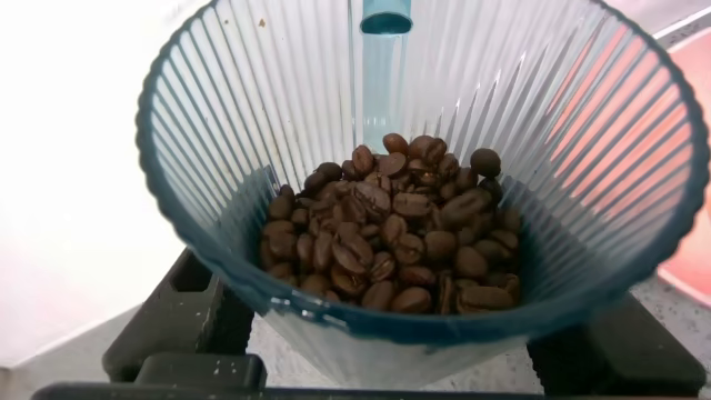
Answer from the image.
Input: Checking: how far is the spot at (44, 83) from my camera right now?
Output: The spot at (44, 83) sits about 25.7 cm away.
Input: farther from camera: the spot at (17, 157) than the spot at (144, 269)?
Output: Nope.
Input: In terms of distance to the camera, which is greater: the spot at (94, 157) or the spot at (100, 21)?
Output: The spot at (94, 157).
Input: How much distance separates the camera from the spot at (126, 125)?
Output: Around 29.2 cm.
